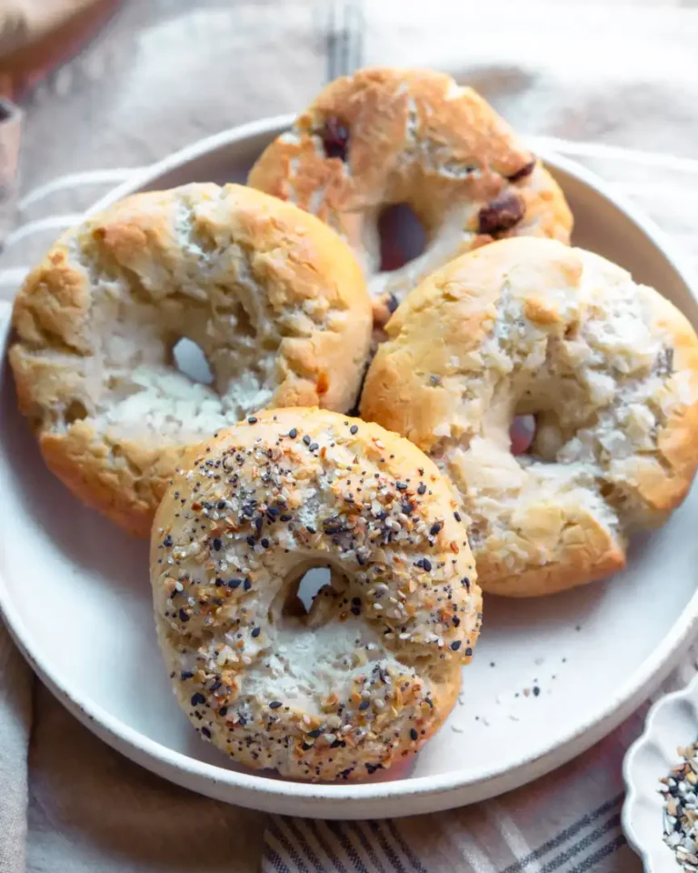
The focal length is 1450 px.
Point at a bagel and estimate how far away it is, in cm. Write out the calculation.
Pixel: (347, 629)
Endpoints: (279, 411), (347, 777)
Apparent size = √((347 − 279)² + (777 − 411)²) = 372 px
Actual size ≈ 10.0 cm
Depth = focal length × actual size / apparent size = 1450 × 10.0 / 372 = 39.0 cm
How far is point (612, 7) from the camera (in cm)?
55.8
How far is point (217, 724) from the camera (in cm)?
39.2
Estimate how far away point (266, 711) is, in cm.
38.8
